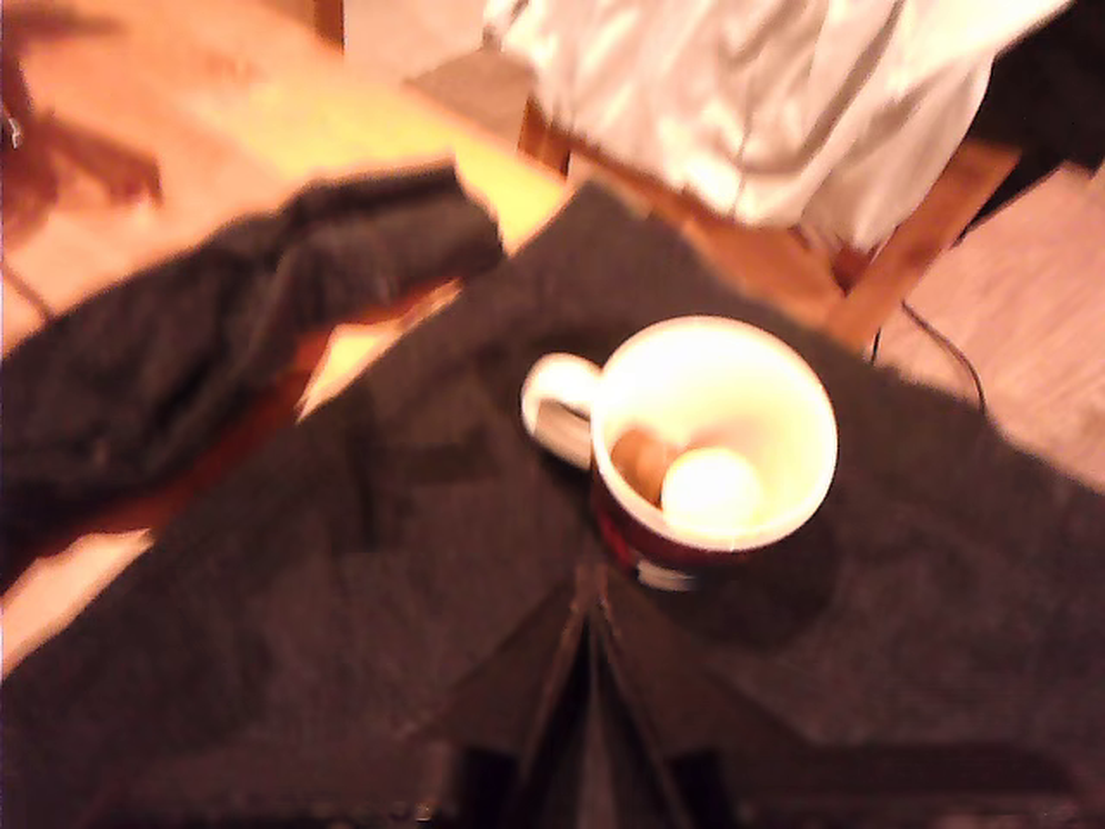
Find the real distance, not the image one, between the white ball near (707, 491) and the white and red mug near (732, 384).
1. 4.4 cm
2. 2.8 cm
1
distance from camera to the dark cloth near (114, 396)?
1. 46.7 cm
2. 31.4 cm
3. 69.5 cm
2
